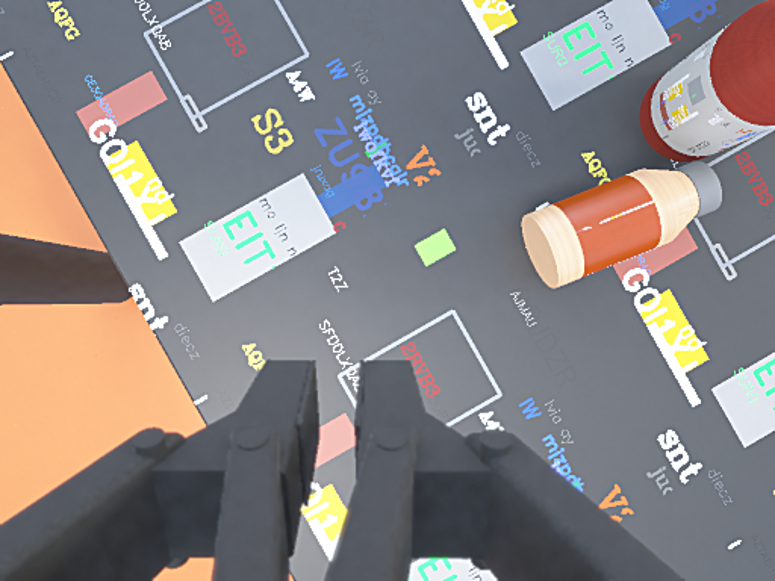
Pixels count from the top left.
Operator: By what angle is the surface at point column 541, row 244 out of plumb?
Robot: 1 deg
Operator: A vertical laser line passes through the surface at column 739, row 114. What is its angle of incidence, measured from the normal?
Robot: 90 deg
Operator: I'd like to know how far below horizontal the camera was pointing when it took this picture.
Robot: 88 deg
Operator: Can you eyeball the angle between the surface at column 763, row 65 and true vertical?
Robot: 31 deg
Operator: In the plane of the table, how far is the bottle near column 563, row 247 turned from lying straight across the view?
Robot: 22 deg
